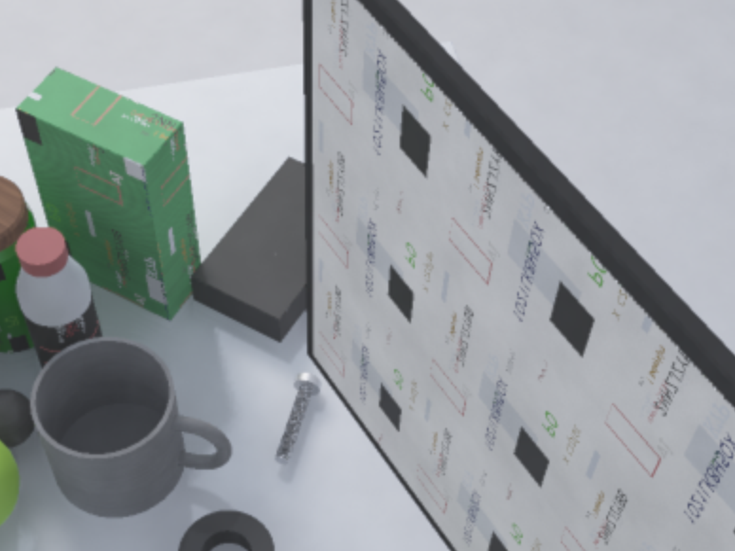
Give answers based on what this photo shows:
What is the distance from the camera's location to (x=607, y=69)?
1981 millimetres

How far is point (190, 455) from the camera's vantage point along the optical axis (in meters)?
0.812

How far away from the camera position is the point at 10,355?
88.3 cm

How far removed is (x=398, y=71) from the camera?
492 mm

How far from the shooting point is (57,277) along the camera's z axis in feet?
2.566
